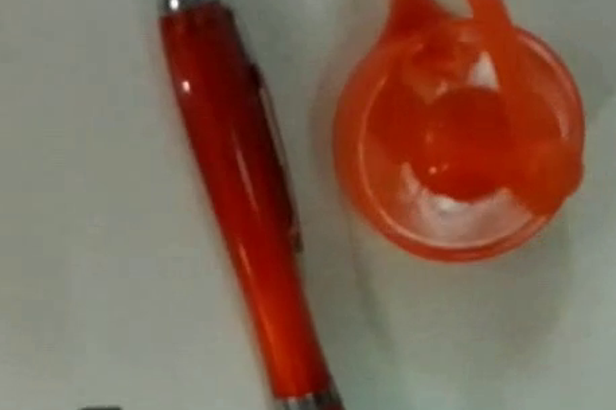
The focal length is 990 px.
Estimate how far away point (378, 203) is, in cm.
16.7
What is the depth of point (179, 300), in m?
0.183
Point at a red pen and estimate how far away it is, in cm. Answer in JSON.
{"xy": [269, 265], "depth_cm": 17.3}
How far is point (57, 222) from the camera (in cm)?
17.6
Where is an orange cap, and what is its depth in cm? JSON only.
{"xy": [459, 152], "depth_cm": 16.4}
